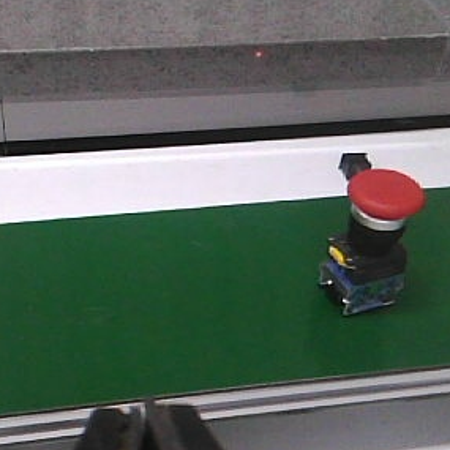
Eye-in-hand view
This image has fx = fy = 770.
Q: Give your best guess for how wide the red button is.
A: About 3.6 cm across.
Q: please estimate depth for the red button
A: The red button sits about 38.7 cm away.
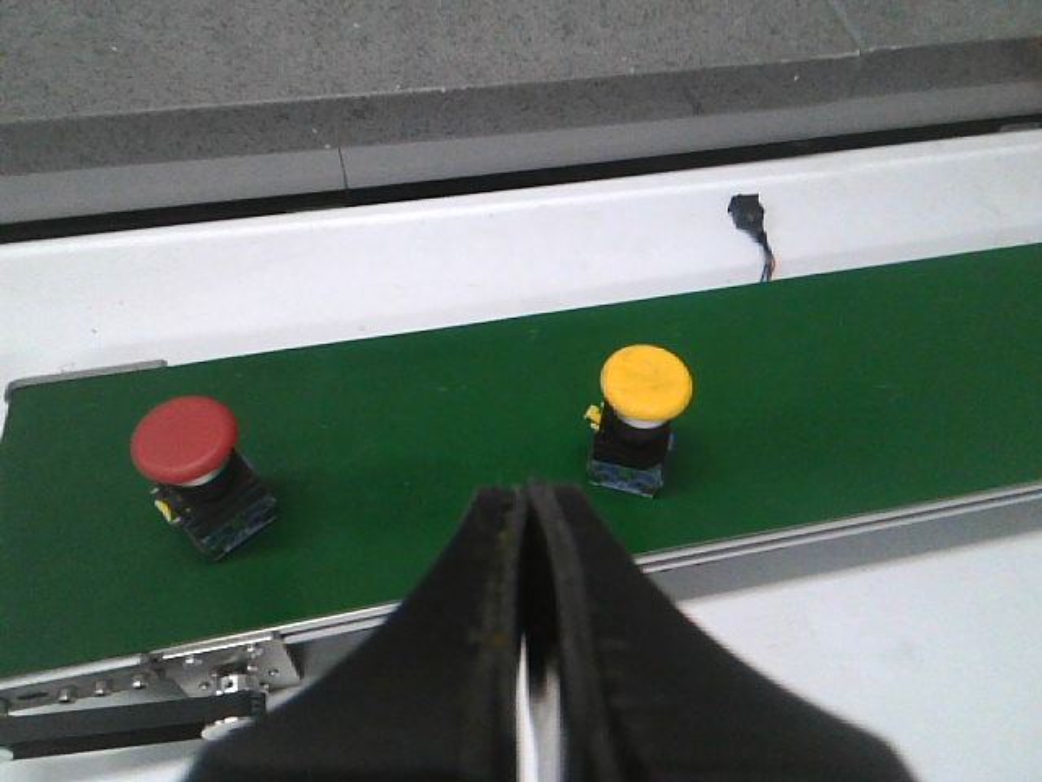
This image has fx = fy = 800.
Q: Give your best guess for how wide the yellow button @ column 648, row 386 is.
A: About 3.8 cm across.
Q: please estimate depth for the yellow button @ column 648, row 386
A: The yellow button @ column 648, row 386 sits about 33.0 cm away.
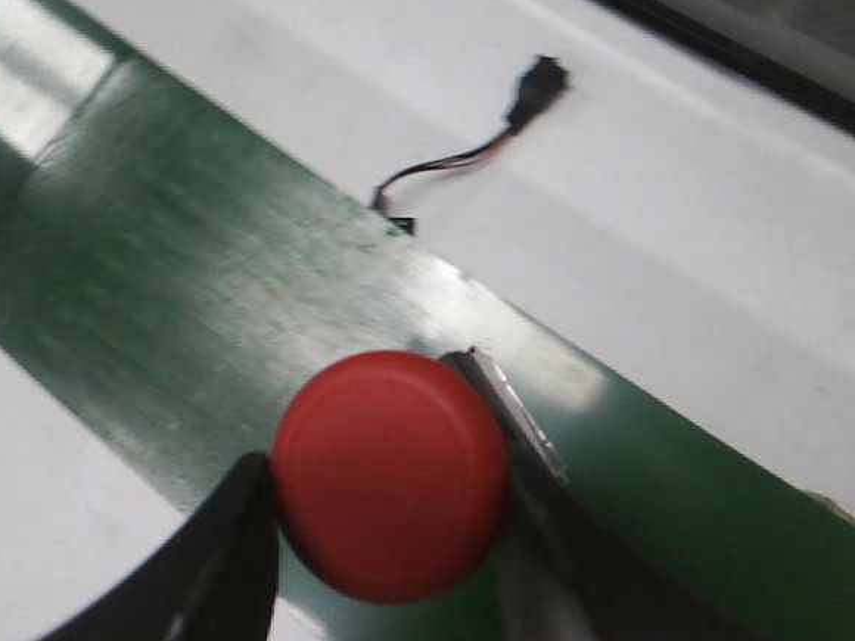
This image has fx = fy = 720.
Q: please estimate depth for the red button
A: The red button sits about 10.8 cm away.
